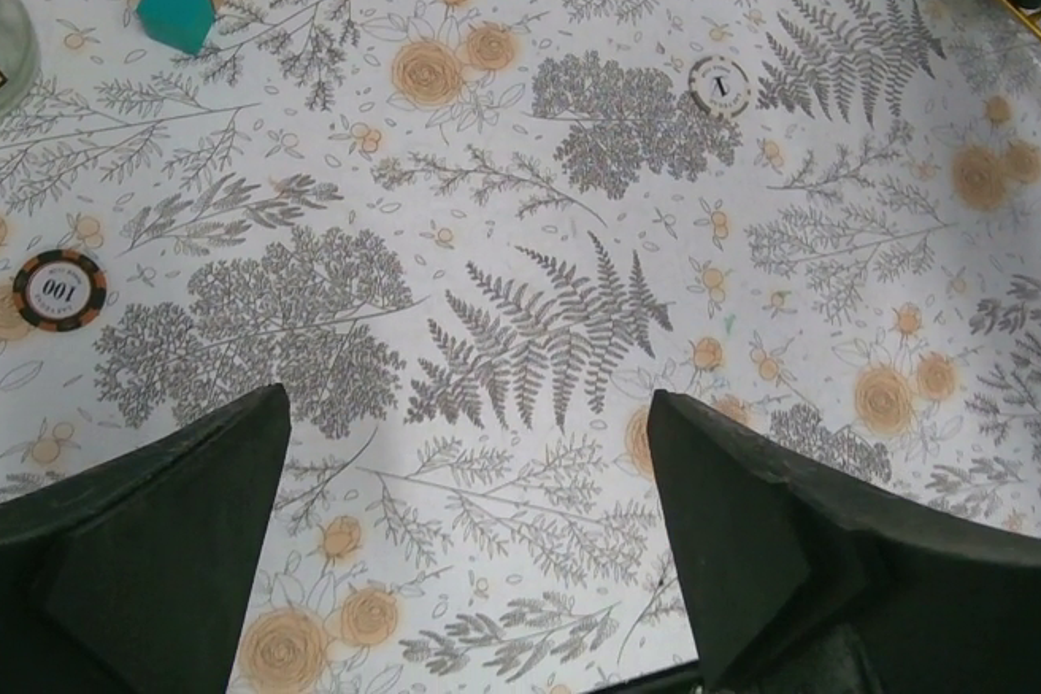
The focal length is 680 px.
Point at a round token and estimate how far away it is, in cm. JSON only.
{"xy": [719, 83], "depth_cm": 41.1}
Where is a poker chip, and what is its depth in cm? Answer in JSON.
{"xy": [61, 280], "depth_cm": 31.8}
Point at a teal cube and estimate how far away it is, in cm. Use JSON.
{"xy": [178, 15], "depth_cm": 32.8}
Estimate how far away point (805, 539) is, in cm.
8.2
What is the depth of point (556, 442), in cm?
35.6
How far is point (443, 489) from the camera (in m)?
0.340
